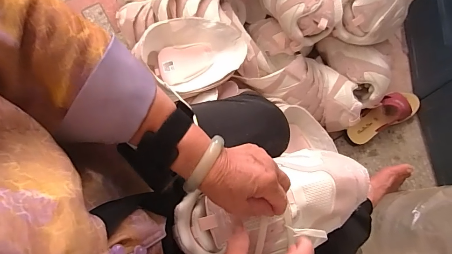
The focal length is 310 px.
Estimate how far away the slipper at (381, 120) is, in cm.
82.4
